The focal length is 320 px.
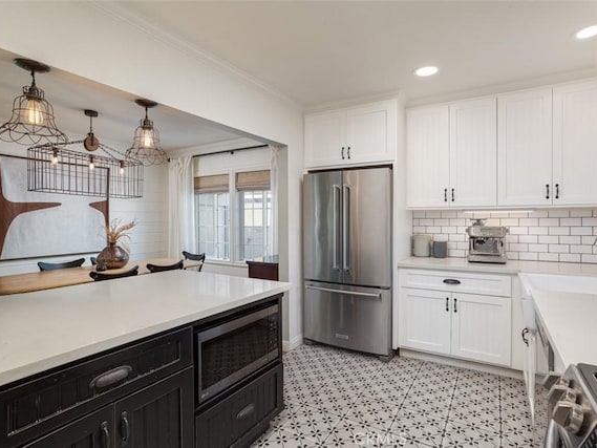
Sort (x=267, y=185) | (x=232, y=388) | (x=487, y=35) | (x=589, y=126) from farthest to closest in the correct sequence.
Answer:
(x=267, y=185)
(x=589, y=126)
(x=487, y=35)
(x=232, y=388)

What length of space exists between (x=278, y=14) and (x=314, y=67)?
699mm

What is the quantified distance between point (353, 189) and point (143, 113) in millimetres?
2479

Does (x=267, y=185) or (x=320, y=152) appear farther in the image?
(x=267, y=185)

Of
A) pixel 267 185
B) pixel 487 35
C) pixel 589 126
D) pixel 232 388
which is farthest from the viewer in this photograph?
pixel 267 185

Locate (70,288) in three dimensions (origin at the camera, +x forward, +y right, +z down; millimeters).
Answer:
(1964, -1351, 381)

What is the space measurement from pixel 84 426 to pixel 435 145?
3.18 m

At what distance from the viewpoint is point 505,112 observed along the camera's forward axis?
273 cm

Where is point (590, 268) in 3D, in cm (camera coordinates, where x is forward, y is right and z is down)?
(252, 242, 36)

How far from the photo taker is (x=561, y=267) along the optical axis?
2571 mm

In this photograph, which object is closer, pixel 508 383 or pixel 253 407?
pixel 253 407

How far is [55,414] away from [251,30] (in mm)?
2128

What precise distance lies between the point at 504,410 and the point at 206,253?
4507 mm

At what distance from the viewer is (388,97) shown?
2954 mm

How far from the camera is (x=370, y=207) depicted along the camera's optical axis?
2931 millimetres

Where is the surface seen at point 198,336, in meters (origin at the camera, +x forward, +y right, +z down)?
(1.49, -0.46, 0.52)

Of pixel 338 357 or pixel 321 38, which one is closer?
pixel 321 38

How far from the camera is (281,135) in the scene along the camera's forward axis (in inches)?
123

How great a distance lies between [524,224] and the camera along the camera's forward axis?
295 cm

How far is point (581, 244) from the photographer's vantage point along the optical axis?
2.72 meters

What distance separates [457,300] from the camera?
2.71 metres

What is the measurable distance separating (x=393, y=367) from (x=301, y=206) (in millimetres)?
1793

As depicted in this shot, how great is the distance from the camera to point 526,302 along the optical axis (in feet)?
6.55
